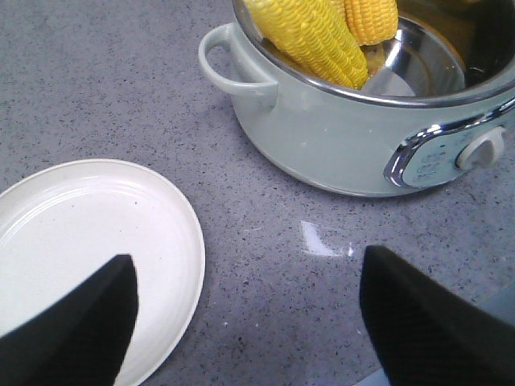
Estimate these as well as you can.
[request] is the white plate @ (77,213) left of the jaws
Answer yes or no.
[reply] Yes.
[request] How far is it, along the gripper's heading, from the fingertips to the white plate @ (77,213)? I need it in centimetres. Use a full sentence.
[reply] Only counting the approach direction, the white plate @ (77,213) is forward of the fingertip plane by 20.6 centimetres.
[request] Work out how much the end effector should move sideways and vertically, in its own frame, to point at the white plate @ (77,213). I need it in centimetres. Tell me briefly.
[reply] Move 14.2 centimetres to the left and 8.2 centimetres down.
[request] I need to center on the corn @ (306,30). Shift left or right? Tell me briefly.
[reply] The corn @ (306,30) lies to the gripper's right.
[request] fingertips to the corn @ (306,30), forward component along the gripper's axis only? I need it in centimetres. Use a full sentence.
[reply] To be level with the corn @ (306,30), the gripper must still advance 17.1 centimetres.
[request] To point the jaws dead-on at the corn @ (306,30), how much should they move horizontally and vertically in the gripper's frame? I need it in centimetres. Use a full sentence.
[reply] It's 3.9 centimetres to the right and 6.5 centimetres up in the gripper's frame.
